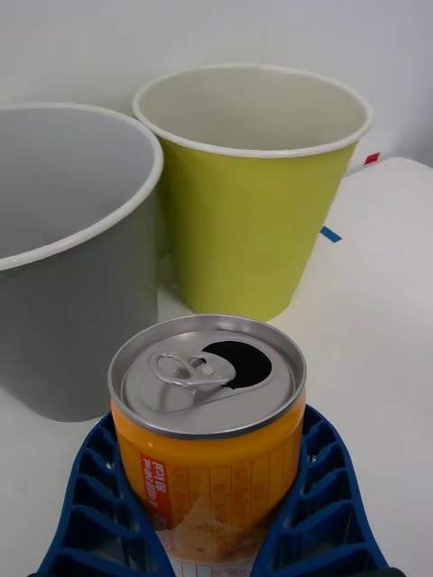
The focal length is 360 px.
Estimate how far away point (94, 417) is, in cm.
34.5
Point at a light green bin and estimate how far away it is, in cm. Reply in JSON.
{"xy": [256, 185], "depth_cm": 26.3}
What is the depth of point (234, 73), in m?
0.379
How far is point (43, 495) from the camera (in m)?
0.300
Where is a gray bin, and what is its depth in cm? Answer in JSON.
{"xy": [72, 262], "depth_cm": 18.9}
